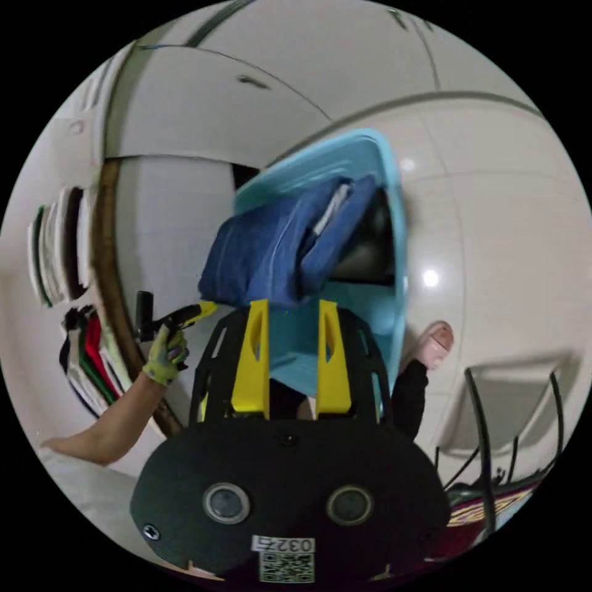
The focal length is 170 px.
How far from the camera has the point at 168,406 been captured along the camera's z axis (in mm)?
463
